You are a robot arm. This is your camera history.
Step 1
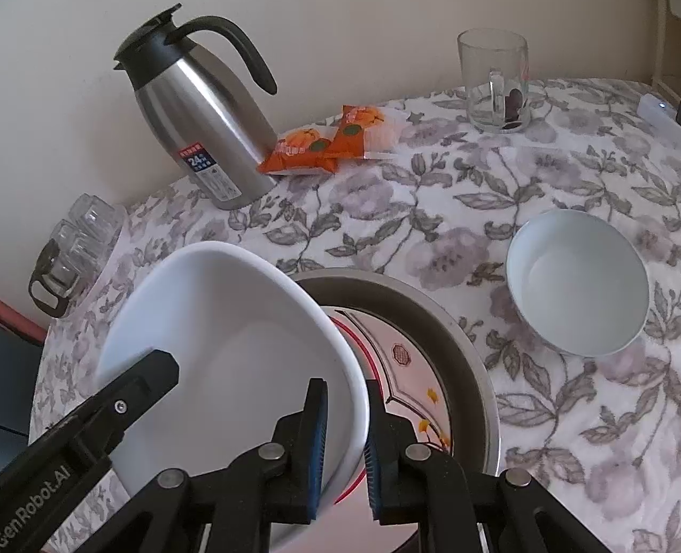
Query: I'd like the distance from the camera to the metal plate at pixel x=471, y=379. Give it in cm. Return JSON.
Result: {"estimate_cm": 16.7}
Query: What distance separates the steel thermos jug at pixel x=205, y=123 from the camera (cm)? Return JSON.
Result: {"estimate_cm": 31.6}
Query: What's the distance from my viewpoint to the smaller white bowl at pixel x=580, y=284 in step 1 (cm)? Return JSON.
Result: {"estimate_cm": 20.6}
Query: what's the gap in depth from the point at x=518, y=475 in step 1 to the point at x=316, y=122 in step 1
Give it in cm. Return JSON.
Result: {"estimate_cm": 42.9}
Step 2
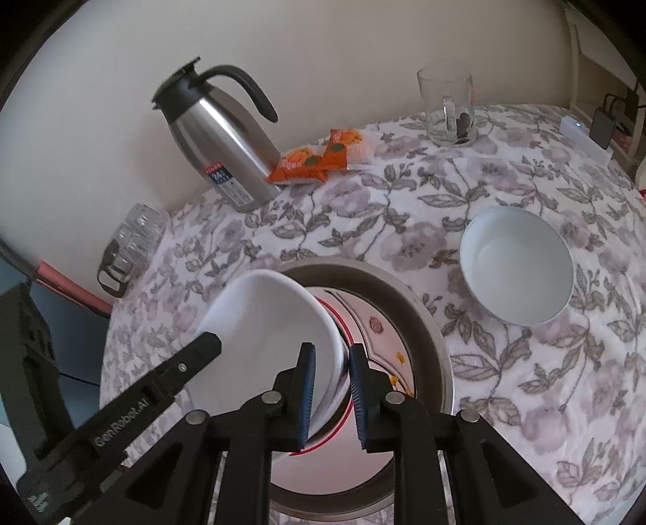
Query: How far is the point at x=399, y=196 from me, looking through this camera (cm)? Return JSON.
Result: {"estimate_cm": 29.5}
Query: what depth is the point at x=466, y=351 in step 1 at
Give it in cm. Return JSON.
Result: {"estimate_cm": 17.4}
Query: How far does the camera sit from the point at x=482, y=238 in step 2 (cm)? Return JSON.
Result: {"estimate_cm": 19.7}
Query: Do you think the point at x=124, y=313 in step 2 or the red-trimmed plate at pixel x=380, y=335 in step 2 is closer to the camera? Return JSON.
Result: {"estimate": "red-trimmed plate at pixel x=380, y=335 in step 2"}
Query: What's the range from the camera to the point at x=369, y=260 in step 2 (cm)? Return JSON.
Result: {"estimate_cm": 27.5}
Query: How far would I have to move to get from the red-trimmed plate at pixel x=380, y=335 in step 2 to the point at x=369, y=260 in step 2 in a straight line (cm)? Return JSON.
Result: {"estimate_cm": 11.0}
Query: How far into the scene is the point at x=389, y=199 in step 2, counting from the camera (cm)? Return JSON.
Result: {"estimate_cm": 29.9}
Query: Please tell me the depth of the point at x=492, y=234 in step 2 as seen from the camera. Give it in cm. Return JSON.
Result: {"estimate_cm": 19.5}
